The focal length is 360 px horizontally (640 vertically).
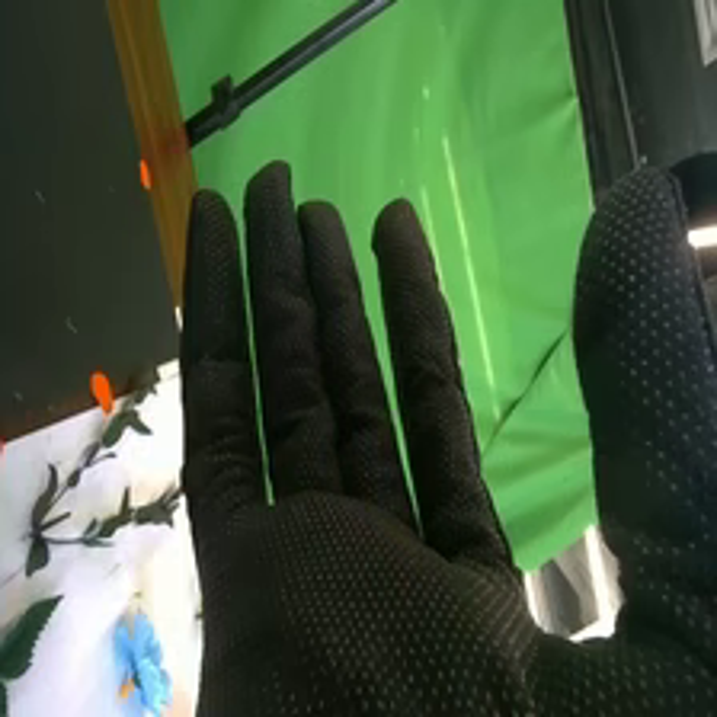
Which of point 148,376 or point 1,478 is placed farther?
point 148,376

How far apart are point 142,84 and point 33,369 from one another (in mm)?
272

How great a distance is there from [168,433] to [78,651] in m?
0.138

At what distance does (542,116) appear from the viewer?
51.82 inches

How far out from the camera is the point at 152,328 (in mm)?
343

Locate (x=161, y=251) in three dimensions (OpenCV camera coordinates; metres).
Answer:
(-0.216, -0.063, 0.387)

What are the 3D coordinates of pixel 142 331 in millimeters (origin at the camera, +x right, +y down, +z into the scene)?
(-201, -13, 329)

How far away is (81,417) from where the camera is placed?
0.245 meters

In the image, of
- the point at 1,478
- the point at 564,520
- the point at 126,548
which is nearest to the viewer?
the point at 1,478

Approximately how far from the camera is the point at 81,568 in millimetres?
222

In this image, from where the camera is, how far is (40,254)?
24.0cm

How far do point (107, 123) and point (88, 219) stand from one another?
0.083 m

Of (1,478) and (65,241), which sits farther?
(65,241)

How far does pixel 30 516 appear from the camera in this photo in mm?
198

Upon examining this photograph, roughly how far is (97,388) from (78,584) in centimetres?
8.3

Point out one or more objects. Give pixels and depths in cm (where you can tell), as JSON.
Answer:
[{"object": "broader green leaf", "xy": [24, 638], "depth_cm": 18.1}, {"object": "thin leafy sprig", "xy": [110, 526], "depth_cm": 25.1}, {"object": "blue flower", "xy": [142, 660]}]

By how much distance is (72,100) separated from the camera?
30.0 centimetres

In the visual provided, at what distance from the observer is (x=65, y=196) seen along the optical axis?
0.886 feet
